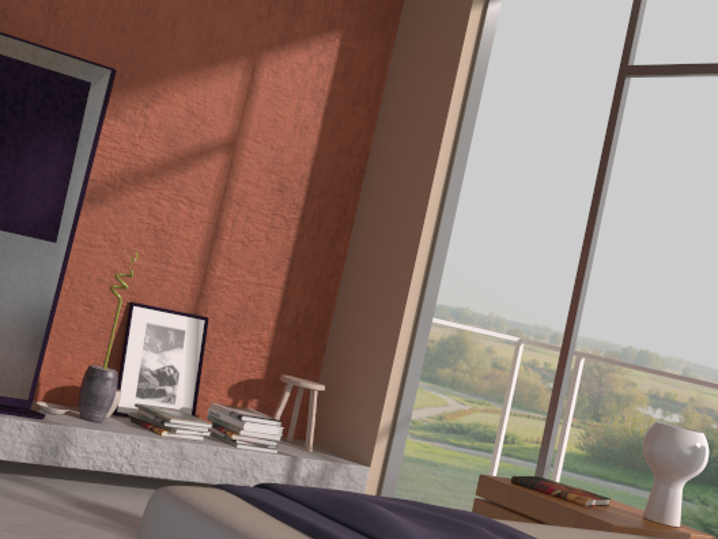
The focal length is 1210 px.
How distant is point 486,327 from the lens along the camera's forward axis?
76.1ft

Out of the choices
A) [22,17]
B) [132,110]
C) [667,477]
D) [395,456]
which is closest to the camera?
[667,477]

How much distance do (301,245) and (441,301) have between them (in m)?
16.8

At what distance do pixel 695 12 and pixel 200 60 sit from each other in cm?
1911

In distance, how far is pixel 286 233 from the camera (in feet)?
21.3

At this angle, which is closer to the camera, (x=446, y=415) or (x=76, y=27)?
(x=76, y=27)

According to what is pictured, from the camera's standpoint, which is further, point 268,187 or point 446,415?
point 446,415

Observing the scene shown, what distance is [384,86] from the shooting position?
679cm

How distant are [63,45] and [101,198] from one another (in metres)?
0.76

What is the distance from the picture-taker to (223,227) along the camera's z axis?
6250 mm

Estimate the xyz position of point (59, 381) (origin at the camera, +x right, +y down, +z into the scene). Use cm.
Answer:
(-145, 54, 579)

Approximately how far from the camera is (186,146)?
6.06 metres

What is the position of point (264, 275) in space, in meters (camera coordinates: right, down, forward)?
(-0.51, 0.03, 6.45)

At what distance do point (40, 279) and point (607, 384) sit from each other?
19043 mm

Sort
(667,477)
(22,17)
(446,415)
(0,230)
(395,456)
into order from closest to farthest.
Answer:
(667,477), (0,230), (22,17), (395,456), (446,415)

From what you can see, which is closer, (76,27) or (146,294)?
(76,27)

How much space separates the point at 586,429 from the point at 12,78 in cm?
1933

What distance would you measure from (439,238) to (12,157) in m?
2.32

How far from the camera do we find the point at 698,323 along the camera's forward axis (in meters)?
23.1

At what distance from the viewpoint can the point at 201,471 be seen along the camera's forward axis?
18.6 feet

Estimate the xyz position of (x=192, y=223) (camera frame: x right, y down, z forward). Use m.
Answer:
(-0.85, -0.23, 6.13)

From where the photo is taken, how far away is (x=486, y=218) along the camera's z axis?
2326 cm

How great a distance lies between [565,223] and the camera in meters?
23.2
